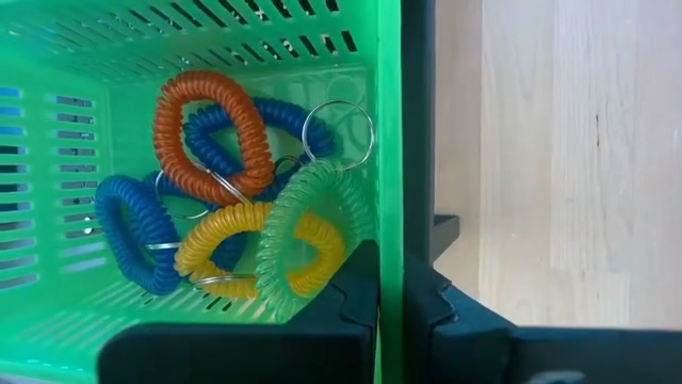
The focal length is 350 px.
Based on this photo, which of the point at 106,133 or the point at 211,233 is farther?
the point at 106,133

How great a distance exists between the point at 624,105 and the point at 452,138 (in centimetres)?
11.0

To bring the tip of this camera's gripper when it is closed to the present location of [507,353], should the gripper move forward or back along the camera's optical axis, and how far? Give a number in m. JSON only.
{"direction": "back", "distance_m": 0.073}

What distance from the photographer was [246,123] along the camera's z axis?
166 mm

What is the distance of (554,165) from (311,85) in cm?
17.8

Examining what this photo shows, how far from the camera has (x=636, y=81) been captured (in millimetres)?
221

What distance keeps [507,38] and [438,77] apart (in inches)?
2.13

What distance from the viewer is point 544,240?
0.244 metres

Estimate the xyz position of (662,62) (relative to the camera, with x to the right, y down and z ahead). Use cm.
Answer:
(20.0, -8.4, 21.5)

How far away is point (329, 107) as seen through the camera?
0.601 ft

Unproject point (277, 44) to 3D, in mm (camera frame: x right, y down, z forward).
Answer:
(-32, -72, 163)

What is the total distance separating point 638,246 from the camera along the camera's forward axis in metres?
0.222

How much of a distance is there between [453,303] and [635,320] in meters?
0.241

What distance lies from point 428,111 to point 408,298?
7.7 cm

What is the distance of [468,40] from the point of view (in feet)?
0.855

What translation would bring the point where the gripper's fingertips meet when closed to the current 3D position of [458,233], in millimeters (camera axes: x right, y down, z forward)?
(77, 10, 152)

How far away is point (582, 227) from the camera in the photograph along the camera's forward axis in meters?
0.234

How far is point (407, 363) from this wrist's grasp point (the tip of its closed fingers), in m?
0.039

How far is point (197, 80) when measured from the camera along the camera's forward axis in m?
0.170

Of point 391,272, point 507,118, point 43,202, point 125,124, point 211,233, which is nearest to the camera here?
point 391,272

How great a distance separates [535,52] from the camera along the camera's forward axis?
24.3 centimetres

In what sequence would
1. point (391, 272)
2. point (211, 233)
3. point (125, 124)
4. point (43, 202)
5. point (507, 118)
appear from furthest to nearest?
point (507, 118)
point (125, 124)
point (43, 202)
point (211, 233)
point (391, 272)

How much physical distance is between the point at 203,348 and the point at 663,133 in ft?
0.942

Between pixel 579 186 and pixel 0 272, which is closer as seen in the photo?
pixel 0 272

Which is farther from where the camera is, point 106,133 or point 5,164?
point 106,133

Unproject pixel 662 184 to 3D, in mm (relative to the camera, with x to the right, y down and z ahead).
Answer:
(202, -7, 217)

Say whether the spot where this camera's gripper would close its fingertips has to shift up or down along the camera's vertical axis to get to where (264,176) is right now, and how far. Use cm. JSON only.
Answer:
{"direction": "up", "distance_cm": 2.8}
